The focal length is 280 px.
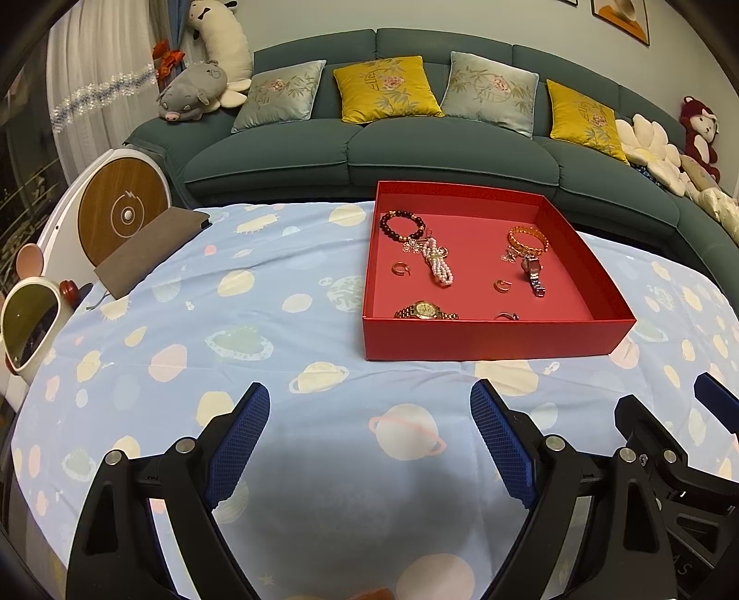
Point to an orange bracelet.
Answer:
[528, 239]

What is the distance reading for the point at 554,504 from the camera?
45 mm

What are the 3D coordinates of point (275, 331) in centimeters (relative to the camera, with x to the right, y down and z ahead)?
(-8.4, 1.8, 24.3)

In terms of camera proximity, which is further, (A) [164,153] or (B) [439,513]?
(A) [164,153]

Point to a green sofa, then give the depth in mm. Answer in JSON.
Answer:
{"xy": [416, 148], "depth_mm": 771}

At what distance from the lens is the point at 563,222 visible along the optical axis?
28.6 centimetres

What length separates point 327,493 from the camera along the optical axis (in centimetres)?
15.1

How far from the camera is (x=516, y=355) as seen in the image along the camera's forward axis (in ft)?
0.675

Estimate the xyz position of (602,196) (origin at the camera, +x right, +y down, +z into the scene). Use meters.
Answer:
(0.788, -0.387, 0.675)

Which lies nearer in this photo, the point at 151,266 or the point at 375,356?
the point at 375,356

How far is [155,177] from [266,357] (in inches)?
43.45

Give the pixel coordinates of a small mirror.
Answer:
(28,323)

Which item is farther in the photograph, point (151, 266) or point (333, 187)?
point (333, 187)

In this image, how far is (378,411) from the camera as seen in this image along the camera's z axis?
19.0 cm

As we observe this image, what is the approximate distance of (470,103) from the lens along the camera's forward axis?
36.15 inches

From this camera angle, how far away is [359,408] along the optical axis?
7.56 inches

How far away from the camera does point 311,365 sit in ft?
0.716

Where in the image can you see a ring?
[507,315]

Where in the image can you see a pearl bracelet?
(439,268)

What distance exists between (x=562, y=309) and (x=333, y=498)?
0.878ft

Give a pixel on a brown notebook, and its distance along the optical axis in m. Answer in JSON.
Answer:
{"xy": [153, 249], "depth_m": 0.343}

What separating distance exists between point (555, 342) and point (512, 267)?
0.421 feet

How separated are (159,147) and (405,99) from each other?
1.041 meters
